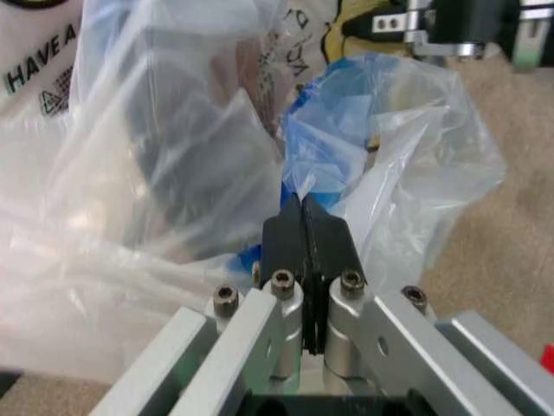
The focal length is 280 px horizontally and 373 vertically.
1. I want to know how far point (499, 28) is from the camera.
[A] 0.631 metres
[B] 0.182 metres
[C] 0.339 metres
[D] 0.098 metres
[B]
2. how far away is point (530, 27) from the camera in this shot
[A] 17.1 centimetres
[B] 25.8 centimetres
[A]
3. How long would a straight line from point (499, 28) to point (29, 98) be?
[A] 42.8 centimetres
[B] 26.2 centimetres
[A]
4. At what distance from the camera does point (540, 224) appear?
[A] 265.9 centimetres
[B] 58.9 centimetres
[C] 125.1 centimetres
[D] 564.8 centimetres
[B]
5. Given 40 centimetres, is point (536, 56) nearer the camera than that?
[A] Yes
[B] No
[A]
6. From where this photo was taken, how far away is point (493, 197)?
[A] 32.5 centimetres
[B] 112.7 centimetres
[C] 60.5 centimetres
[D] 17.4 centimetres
[C]
